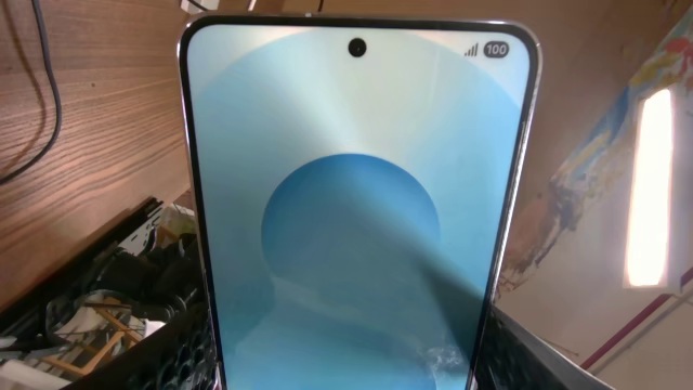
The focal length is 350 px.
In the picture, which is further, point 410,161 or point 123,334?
point 123,334

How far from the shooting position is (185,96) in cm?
7.2

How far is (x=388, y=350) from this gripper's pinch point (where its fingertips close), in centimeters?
1.4

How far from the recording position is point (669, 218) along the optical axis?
6.080ft

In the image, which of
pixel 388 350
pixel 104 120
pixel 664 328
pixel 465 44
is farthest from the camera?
pixel 664 328

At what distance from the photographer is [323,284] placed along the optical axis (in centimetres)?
8.7

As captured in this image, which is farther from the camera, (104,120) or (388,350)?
(104,120)

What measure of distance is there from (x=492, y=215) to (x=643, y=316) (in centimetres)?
265.5

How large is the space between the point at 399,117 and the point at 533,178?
0.97 m

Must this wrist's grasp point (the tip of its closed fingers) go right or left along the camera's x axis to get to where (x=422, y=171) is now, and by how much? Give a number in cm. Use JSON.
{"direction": "right", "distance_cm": 1.7}

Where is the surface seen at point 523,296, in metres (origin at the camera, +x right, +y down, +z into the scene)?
(1.379, 0.784, 2.729)

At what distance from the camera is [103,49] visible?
1.122 feet

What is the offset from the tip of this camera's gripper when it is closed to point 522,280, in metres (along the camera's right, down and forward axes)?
(1.420, 0.647, 2.732)

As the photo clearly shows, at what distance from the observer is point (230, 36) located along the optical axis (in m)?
0.07

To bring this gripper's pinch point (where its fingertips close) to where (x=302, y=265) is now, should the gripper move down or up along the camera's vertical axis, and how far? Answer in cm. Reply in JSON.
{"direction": "up", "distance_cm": 1.7}

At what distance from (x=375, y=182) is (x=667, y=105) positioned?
2461 millimetres

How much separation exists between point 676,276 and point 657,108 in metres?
0.92

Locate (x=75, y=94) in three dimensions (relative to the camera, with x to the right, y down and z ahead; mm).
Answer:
(-261, -97, 334)

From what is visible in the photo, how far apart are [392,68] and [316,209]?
0.03 meters

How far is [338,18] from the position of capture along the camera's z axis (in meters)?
0.07

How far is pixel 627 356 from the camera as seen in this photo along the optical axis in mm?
2084

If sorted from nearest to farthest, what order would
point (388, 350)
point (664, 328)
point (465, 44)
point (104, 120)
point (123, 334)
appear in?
point (465, 44) → point (388, 350) → point (104, 120) → point (123, 334) → point (664, 328)

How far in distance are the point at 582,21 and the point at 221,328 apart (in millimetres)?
920

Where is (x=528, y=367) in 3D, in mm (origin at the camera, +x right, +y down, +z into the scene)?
(34, 32, 65)

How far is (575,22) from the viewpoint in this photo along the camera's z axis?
733 mm

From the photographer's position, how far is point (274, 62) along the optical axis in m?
0.07
